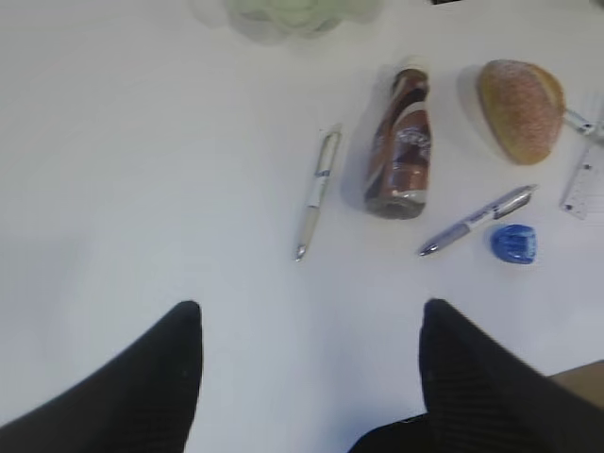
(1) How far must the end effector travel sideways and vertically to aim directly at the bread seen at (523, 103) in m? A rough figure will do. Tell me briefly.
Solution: That's 0.21 metres to the right and 0.01 metres up.
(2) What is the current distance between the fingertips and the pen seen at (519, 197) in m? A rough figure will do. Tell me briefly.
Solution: 0.42 metres, roughly.
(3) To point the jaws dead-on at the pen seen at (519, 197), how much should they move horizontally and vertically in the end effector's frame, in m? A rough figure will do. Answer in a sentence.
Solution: The gripper should go 0.22 metres to the right and 0.09 metres down.
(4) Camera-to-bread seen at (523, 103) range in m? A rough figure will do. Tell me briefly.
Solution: It's 0.45 metres away.
